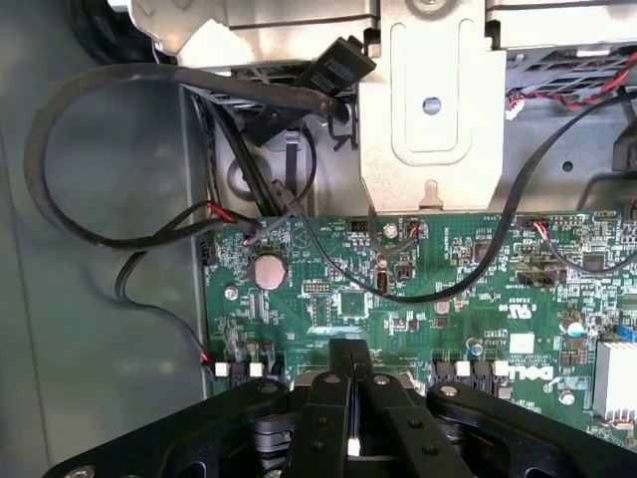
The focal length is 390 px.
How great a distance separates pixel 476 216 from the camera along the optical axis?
0.705ft

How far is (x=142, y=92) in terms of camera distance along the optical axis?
0.179 m

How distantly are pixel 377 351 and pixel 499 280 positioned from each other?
8.0cm

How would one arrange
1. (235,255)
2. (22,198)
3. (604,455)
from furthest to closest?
(235,255)
(22,198)
(604,455)

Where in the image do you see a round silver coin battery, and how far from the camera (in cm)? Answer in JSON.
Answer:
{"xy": [266, 270], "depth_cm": 22.6}

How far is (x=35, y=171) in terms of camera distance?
0.110 metres

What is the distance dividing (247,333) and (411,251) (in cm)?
10.9

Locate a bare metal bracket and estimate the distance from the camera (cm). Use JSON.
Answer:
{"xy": [429, 149], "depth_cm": 13.4}

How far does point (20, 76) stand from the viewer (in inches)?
4.70

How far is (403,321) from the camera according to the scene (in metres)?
0.227

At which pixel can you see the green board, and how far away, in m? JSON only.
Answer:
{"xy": [460, 325], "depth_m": 0.224}

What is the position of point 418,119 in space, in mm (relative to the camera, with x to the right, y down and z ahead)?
(34, -42, 133)

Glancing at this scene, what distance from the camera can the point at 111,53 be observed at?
152mm

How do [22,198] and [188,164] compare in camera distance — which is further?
[188,164]

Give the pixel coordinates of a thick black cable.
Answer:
(229, 84)

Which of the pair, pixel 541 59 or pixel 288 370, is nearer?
pixel 541 59

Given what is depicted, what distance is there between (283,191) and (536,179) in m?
0.148

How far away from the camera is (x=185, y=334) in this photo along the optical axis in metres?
0.214

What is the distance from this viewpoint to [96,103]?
0.148 meters

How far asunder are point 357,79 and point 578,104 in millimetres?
153

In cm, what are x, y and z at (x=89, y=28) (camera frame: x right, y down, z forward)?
(-8.5, -7.9, 14.3)
